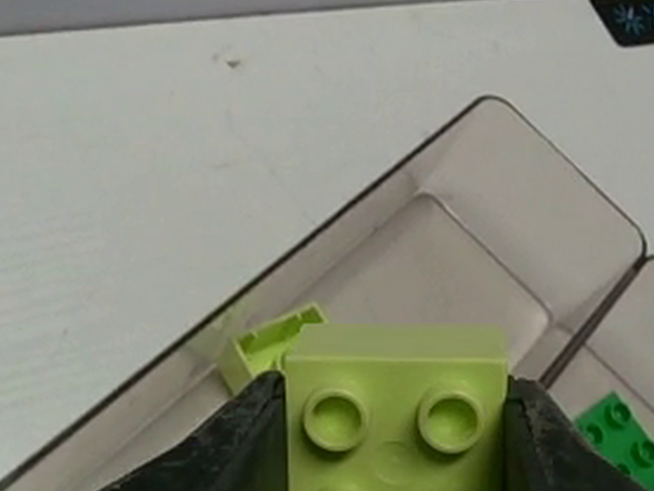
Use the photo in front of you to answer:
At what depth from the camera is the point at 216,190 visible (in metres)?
0.335

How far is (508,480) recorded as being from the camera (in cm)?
11.9

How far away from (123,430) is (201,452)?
0.167 m

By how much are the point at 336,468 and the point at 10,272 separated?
18.9 centimetres

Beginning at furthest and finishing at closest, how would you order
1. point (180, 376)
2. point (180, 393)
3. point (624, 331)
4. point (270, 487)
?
point (624, 331), point (180, 393), point (180, 376), point (270, 487)

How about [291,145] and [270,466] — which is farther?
[291,145]

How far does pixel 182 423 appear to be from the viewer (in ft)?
0.938

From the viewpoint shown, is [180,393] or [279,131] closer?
[180,393]

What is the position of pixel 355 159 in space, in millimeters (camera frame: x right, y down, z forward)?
(12, -33, 365)

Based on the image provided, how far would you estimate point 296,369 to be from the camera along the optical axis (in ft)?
0.437

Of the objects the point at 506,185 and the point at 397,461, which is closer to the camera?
the point at 397,461

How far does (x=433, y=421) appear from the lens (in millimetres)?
129

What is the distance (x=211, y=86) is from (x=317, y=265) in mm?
94

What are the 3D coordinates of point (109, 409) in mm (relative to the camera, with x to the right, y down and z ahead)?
(-51, 39, 224)

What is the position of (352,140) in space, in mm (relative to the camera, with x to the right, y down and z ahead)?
(11, -41, 369)

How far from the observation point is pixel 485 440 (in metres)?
0.129

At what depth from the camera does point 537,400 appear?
128 mm

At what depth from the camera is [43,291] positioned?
29.4cm

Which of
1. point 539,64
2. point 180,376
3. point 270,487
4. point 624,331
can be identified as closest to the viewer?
point 270,487

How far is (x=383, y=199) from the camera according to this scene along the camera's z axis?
313 mm

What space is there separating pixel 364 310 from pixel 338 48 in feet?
0.402

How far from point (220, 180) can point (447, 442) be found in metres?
0.222
